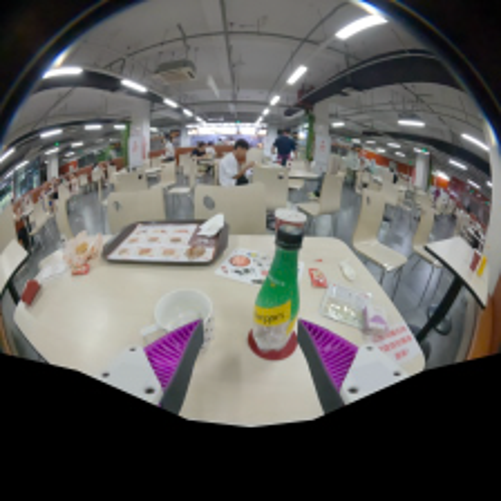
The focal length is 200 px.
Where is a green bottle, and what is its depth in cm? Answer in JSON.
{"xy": [278, 303], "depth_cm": 18.7}
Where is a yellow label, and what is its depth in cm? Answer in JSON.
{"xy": [269, 316], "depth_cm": 19.2}
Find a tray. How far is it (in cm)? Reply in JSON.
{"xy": [220, 242], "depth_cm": 56.3}
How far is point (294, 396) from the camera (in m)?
0.22
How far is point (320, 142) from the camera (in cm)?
560.1
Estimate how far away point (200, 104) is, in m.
5.36
